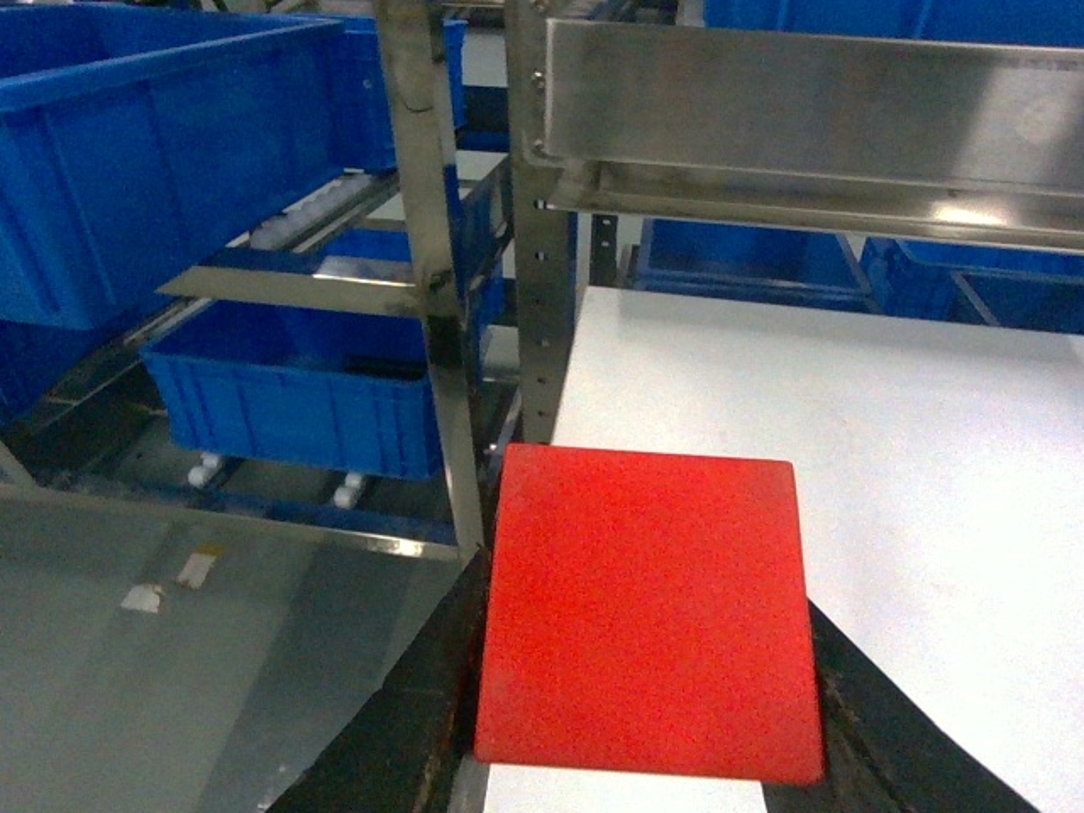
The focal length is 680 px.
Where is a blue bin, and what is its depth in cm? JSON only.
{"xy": [160, 131], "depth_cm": 52.6}
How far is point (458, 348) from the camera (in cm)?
66.2
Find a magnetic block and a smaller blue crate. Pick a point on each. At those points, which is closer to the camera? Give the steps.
Magnetic block: pixel (649, 642), depth ≈ 7.3 cm
Smaller blue crate: pixel (359, 92), depth ≈ 82.1 cm
Compare the depths: 7.3 < 82.1
Answer: magnetic block
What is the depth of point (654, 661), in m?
0.072
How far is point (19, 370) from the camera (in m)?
1.024
